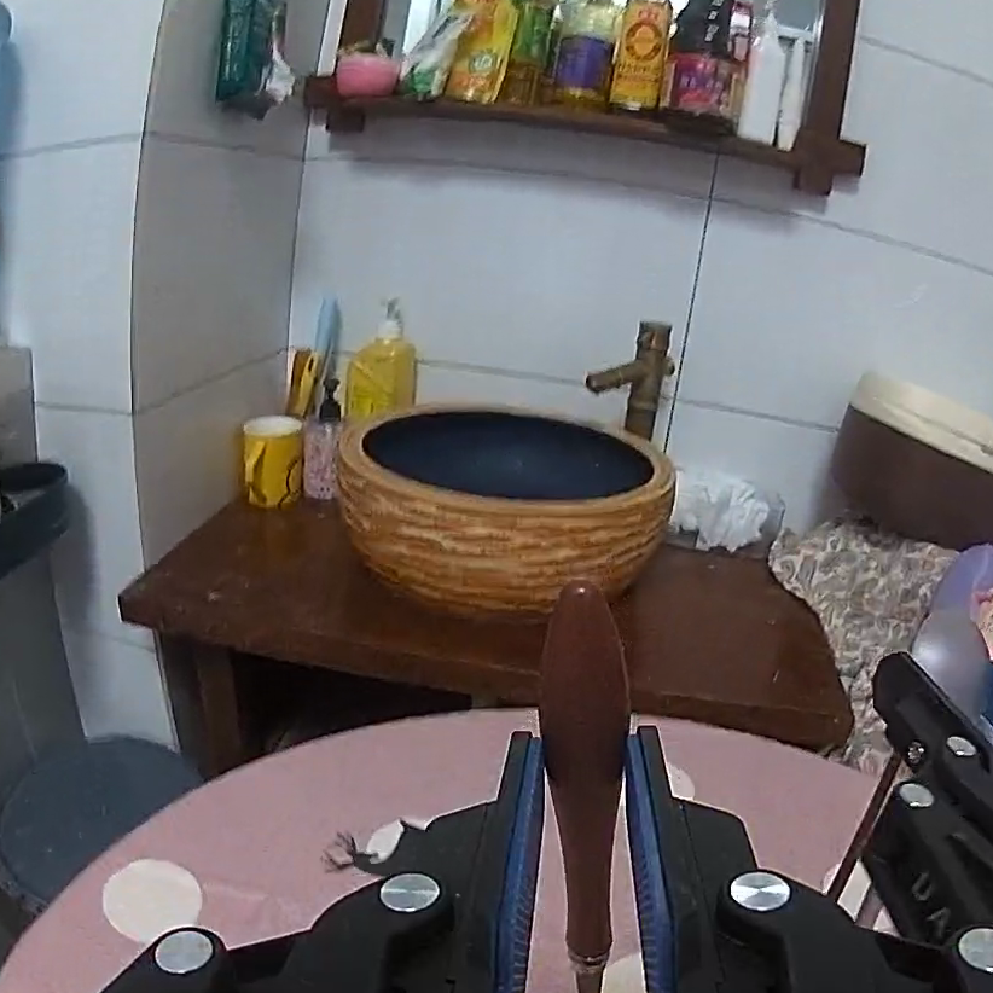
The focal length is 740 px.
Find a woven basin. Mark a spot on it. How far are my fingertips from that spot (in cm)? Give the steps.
Where the fingertips would meet: at (583, 756), depth ≈ 13.1 cm
Woven basin: at (472, 507), depth ≈ 66.3 cm
Forward = object depth - fingertip depth = 66.3 - 13.1 = 53.2 cm
Right of the fingertips ≈ -10.1 cm
Down from the fingertips ≈ -8.4 cm
Straight-line distance = √(forward² + right² + down²) = √(53.2² + (-10.1)² + (-8.4)²) = 54.8 cm
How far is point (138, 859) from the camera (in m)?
0.405
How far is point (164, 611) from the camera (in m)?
0.689
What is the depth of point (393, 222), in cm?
95.2
